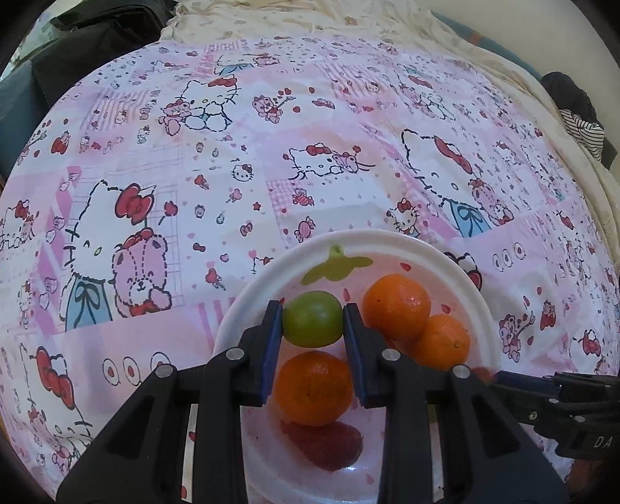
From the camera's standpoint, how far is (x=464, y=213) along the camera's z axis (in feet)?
0.625

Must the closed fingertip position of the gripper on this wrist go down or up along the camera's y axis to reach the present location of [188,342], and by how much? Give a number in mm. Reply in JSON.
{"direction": "down", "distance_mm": 18}

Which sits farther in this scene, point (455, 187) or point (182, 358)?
point (455, 187)

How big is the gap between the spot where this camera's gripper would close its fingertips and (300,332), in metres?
0.023

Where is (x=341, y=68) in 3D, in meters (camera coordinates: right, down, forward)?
(0.046, -0.281, 0.292)

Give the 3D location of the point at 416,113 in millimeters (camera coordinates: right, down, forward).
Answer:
(138, -178, 257)

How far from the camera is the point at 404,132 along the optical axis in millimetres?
234

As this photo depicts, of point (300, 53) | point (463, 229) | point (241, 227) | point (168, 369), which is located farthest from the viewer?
point (300, 53)

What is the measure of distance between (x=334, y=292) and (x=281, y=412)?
85mm

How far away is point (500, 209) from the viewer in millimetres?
198

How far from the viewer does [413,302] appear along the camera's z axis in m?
0.128

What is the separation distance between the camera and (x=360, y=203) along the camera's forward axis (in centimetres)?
17.8

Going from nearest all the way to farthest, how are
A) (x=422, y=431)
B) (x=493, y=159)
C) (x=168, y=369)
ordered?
(x=422, y=431), (x=168, y=369), (x=493, y=159)

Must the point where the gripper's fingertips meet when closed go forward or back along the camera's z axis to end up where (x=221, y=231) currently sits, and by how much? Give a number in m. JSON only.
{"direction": "forward", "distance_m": 0.022}

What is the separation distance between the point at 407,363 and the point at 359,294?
0.089 m

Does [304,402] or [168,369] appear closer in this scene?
[168,369]

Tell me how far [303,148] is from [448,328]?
18.8 centimetres

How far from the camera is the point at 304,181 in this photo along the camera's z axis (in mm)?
183

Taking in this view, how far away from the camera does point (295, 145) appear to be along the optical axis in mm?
208

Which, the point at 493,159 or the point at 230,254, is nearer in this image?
the point at 230,254

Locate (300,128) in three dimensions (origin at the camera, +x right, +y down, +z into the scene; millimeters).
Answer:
(-12, -123, 221)

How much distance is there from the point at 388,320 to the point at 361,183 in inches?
4.49

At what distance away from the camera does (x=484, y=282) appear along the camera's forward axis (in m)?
0.156

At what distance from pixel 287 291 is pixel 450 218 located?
153 mm

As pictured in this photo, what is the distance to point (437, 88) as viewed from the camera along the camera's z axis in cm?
32.5

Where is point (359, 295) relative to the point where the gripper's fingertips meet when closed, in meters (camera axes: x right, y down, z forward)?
(0.033, -0.003, 0.030)

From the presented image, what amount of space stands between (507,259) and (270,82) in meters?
0.342
